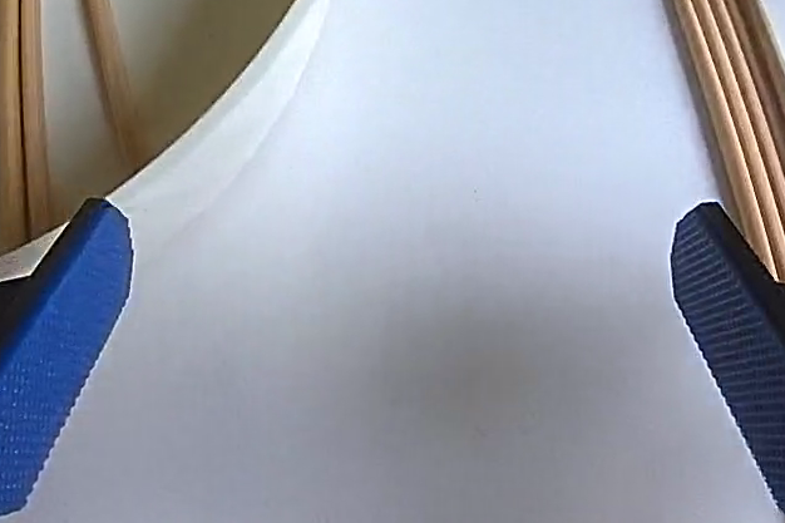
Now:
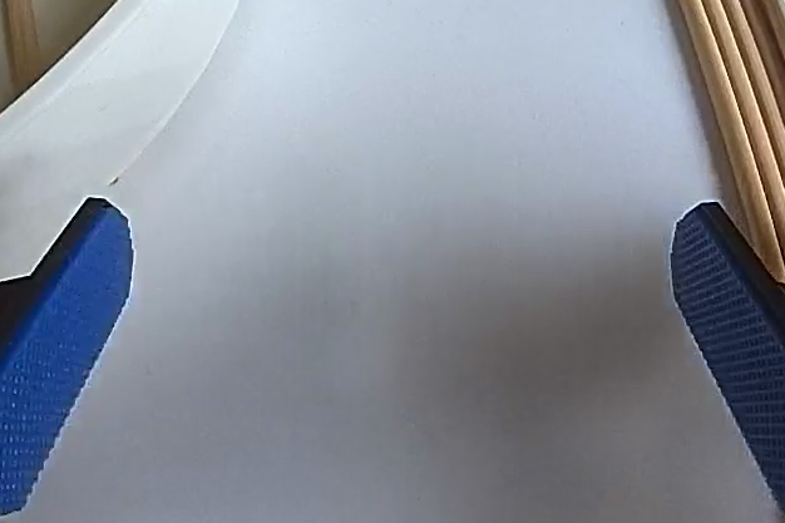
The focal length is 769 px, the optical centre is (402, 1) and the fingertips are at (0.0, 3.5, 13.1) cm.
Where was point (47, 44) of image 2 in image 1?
[139, 95]
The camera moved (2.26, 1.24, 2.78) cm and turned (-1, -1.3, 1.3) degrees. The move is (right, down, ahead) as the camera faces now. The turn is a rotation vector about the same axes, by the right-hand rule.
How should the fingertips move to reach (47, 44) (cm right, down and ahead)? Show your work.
Same point in image 1: (139, 95)
Lens distortion: too large to triangulate
Estimated depth ≈ 19.1 cm
Right of the camera ≈ -9.6 cm
Down from the camera ≈ 1.2 cm
Offset = (right, down, depth) - fingertips = (-9.6, 1.2, 19.1) - (0.0, 3.5, 13.1) = (-9.6, -2.3, 6.0) cm
Would closing now pinch that exact spot? no
